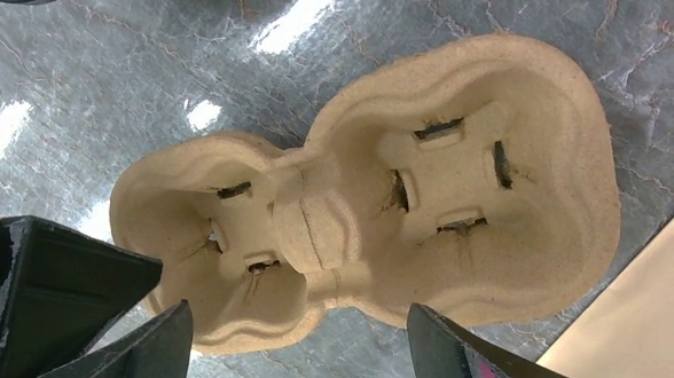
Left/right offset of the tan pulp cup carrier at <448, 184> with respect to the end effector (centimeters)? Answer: 6.7 centimeters right.
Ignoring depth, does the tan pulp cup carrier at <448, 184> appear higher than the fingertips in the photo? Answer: Yes.
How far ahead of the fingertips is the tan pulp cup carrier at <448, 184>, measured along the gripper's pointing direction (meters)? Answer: 0.072 meters.
